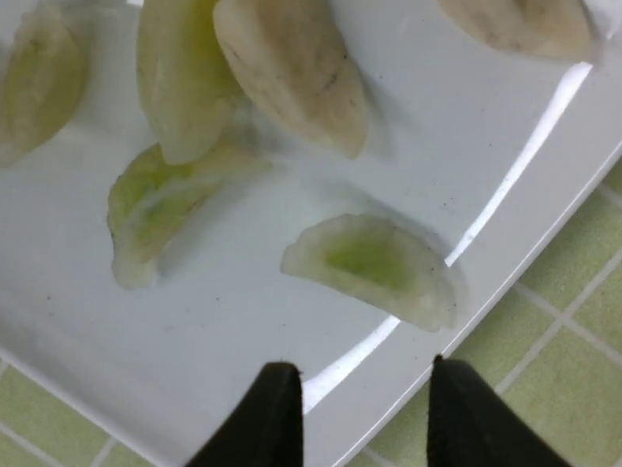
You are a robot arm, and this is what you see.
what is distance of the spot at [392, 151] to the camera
~8.5 in
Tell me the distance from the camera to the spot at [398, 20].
~8.1 in
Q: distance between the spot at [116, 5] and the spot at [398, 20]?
~3.3 in
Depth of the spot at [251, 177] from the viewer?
~8.6 in
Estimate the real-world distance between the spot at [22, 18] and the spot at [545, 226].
~6.6 in
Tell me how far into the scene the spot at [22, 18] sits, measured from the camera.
~8.7 in
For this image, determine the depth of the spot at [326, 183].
~8.7 in
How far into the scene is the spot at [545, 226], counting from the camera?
~8.0 in
